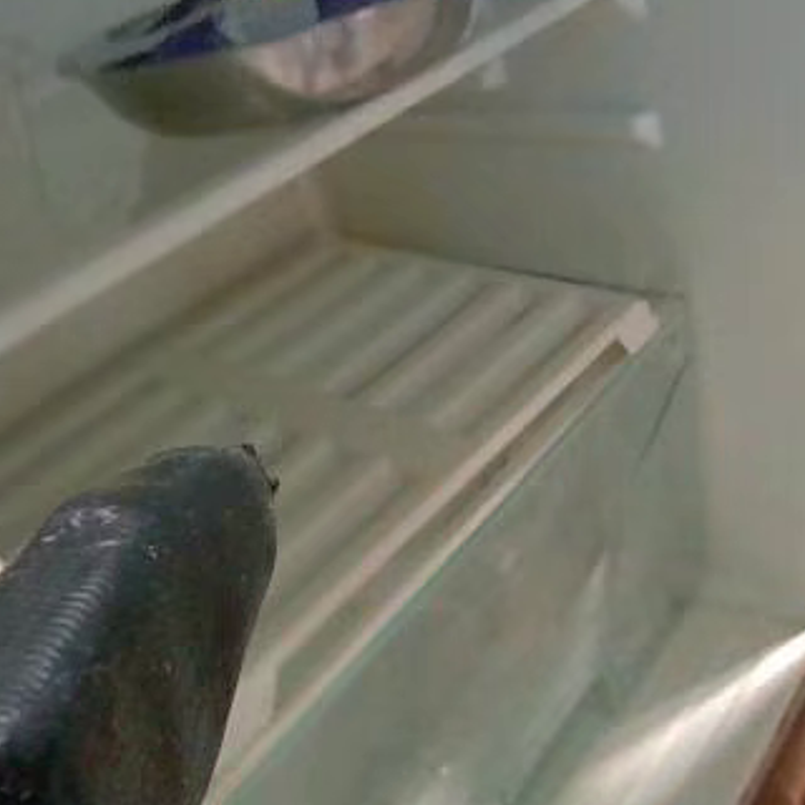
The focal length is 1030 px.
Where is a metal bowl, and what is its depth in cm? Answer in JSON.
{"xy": [285, 44], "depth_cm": 32.6}
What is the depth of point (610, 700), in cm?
63.0
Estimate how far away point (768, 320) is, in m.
0.559
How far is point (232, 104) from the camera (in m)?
0.336
